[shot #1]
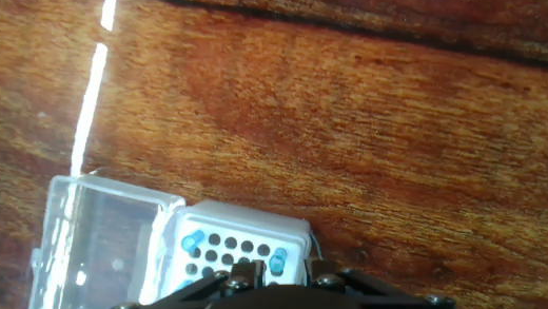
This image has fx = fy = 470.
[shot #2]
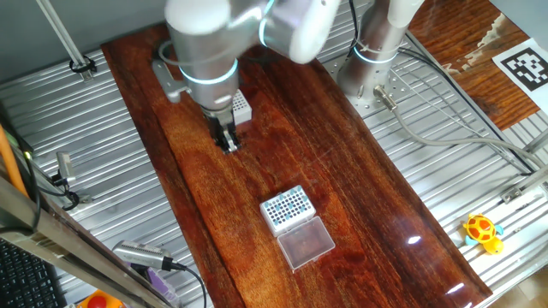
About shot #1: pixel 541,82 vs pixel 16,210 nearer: Pixel 541,82.
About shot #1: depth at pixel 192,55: 14 inches.
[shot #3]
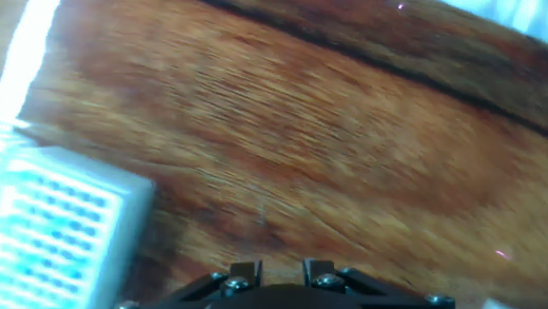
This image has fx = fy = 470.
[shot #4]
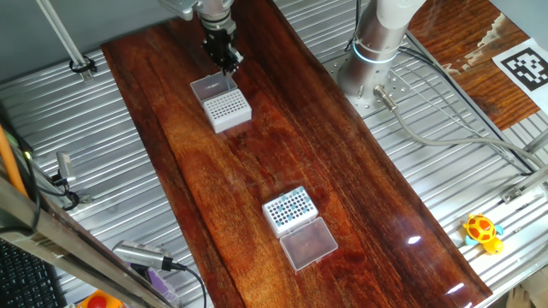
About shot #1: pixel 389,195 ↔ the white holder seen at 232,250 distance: 5 inches.
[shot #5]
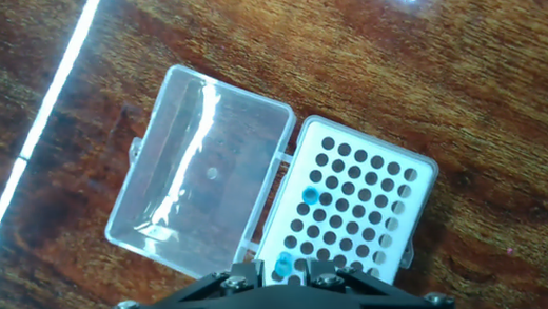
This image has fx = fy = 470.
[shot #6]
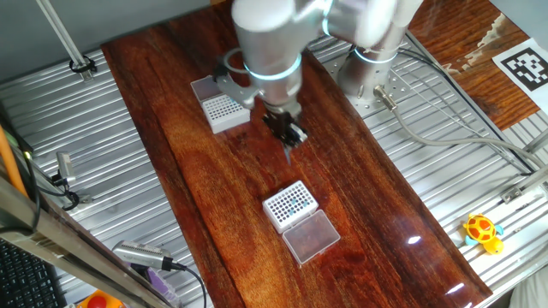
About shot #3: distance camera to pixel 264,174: 15 inches.
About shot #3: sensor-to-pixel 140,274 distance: 15 inches.
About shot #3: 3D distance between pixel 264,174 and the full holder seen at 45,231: 6 inches.
